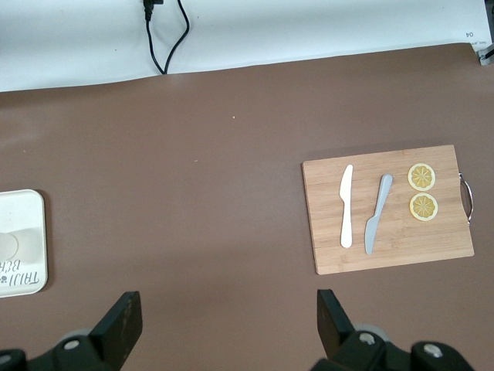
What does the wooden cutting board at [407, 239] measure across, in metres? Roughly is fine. 0.32 m
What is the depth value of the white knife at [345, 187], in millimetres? 625 mm
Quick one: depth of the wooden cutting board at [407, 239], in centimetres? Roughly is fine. 62 cm
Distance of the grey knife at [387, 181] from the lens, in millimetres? 623 mm
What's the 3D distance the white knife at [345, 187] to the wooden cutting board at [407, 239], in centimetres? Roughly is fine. 17 cm
